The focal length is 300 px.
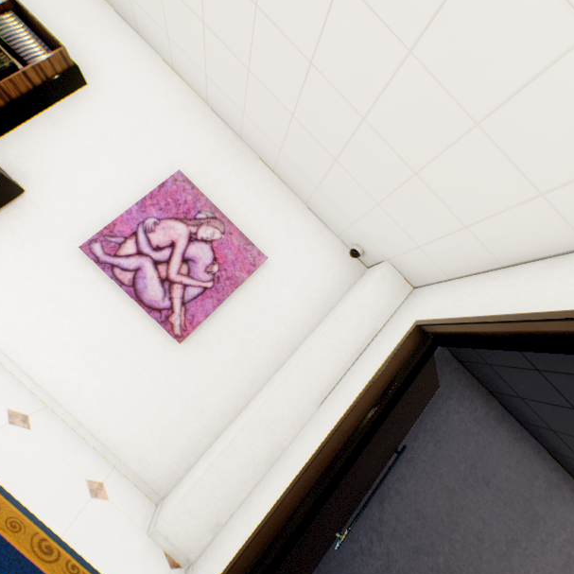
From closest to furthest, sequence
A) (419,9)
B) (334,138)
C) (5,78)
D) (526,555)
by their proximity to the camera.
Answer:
(419,9), (334,138), (5,78), (526,555)

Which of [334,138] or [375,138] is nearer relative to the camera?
[375,138]

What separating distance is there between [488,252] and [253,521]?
2.46 metres

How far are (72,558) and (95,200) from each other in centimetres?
268

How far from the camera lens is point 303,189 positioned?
315 cm

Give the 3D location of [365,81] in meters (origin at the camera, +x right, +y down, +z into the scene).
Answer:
(0.47, -1.23, 1.80)

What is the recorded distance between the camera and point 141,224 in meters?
2.88

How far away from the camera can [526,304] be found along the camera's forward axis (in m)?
1.65

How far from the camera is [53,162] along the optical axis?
2.85 meters

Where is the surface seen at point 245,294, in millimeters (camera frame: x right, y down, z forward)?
(-420, 75, 3061)

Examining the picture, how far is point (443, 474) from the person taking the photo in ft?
10.6

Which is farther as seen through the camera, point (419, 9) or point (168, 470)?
point (168, 470)

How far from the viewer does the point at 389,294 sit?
117 inches

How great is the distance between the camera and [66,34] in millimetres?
3046

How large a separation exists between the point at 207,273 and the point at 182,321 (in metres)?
0.50

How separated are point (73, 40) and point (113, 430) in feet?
12.5

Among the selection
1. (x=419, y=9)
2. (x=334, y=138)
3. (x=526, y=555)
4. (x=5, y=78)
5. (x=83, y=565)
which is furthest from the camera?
(x=526, y=555)

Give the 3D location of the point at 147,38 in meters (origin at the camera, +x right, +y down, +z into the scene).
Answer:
(-1.44, -2.58, 3.13)

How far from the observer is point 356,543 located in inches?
116

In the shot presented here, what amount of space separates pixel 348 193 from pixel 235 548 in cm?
278

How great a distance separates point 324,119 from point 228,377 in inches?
93.4

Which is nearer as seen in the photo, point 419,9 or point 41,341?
point 419,9

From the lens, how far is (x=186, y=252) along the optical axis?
2.93 metres
